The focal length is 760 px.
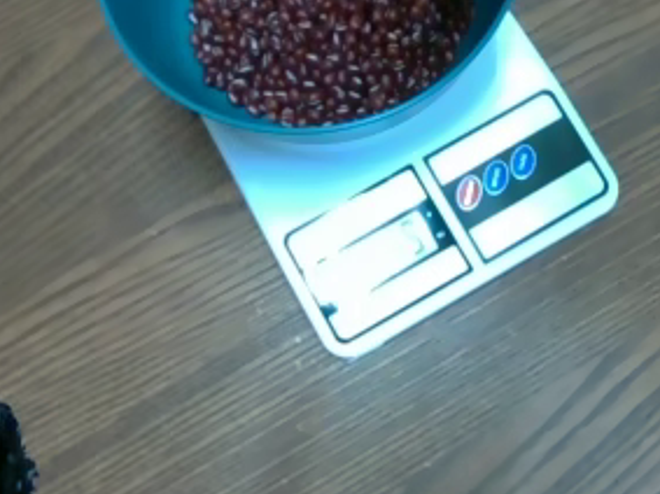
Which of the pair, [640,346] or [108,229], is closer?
[640,346]

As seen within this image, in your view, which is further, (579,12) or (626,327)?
(579,12)

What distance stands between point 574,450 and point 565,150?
0.13 m

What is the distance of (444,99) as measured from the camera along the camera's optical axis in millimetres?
344

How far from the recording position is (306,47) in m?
0.32

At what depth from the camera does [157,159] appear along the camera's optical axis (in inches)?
15.05

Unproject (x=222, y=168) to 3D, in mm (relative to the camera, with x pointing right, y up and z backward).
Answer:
(-52, 39, -376)

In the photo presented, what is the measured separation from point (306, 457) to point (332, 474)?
13 millimetres

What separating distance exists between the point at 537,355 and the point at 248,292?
136mm

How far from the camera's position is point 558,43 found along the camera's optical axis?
364 mm

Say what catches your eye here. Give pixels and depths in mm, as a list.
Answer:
- scale (430,236): 339 mm

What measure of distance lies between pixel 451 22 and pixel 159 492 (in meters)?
0.24

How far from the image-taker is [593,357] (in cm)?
33.6

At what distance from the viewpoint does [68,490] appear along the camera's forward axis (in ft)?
1.18

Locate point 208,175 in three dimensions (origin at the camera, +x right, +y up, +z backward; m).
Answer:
(-0.058, 0.035, -0.377)

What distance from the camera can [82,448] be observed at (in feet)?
1.18

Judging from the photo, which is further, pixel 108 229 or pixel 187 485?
pixel 108 229

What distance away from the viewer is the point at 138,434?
0.36 metres
